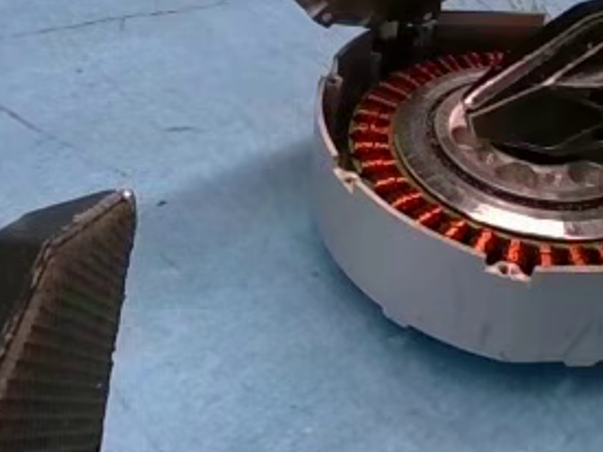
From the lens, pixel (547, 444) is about 0.169 m away.
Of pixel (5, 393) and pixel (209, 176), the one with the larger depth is pixel (209, 176).
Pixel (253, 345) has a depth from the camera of 0.181 m.
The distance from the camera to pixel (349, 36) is 0.270 m.
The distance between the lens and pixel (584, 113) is 0.163 m.
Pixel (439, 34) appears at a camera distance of 0.202 m.
